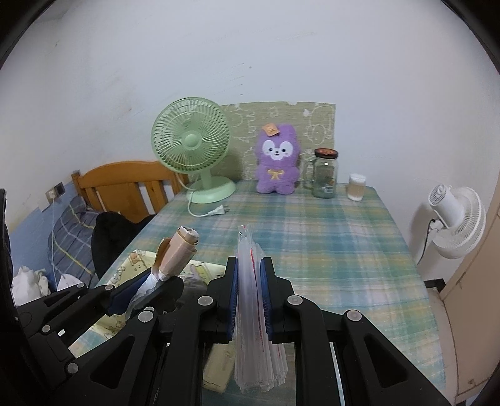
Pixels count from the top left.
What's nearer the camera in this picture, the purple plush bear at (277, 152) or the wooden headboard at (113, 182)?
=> The purple plush bear
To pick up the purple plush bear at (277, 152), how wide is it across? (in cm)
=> 12.4 cm
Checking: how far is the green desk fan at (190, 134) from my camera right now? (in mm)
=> 438 mm
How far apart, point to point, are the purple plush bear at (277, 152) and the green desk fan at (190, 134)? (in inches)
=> 10.2 in
